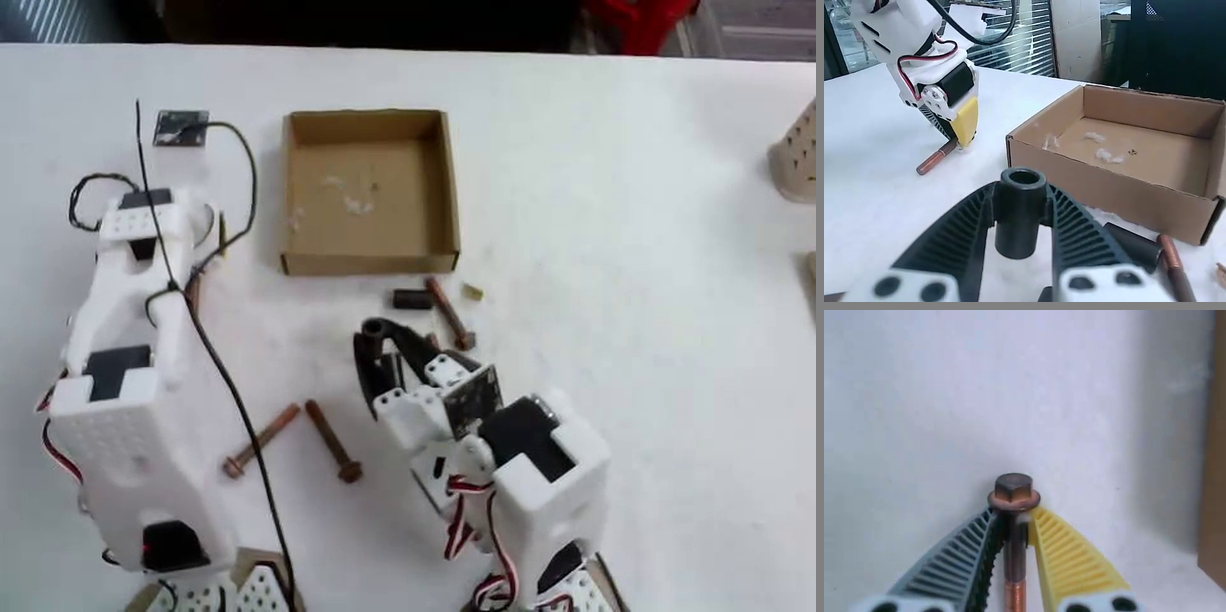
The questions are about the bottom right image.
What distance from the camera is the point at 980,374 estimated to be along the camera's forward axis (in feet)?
0.475

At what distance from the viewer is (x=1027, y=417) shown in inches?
5.71

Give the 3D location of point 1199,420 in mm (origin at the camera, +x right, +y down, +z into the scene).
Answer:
(84, -20, 137)

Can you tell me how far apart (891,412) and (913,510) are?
0.054 m

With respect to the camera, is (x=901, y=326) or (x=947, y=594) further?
(x=901, y=326)

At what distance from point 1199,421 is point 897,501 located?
0.160 meters

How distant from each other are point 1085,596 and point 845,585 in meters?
0.146

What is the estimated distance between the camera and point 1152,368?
0.444 feet

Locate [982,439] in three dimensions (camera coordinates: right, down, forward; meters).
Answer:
(-0.023, -0.012, 0.148)

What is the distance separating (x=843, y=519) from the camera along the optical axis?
155 millimetres

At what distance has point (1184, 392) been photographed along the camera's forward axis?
13.6 centimetres

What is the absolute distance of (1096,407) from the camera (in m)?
0.142

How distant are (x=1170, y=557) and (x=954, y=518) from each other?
0.376 feet

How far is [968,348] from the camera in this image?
14.4 cm

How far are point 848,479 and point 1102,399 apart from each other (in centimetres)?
14.1

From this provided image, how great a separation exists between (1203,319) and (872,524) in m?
0.196

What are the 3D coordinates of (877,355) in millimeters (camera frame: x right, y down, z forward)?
(-77, -55, 148)

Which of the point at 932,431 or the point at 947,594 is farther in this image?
the point at 932,431

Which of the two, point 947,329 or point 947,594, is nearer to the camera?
point 947,594

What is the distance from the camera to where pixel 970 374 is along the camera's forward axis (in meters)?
0.145

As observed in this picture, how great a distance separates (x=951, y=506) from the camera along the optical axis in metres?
0.153
